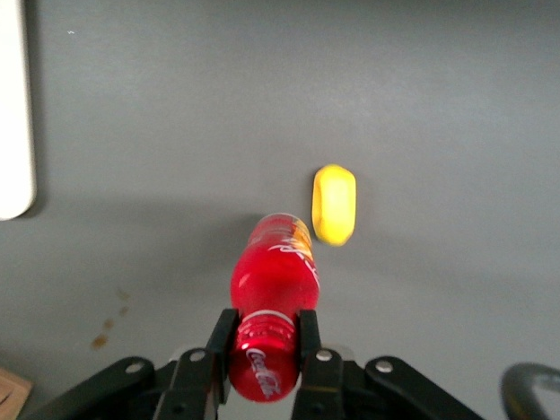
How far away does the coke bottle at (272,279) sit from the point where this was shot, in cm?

I'd estimate 17.2 cm.

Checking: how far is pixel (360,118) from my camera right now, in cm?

36.2 cm.

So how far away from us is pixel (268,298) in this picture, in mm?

Looks like 154 mm.

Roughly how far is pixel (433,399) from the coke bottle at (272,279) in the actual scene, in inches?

About 3.8 in apart.

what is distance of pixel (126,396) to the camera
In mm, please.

Depth: 97 mm.

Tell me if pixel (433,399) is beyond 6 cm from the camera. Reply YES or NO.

YES

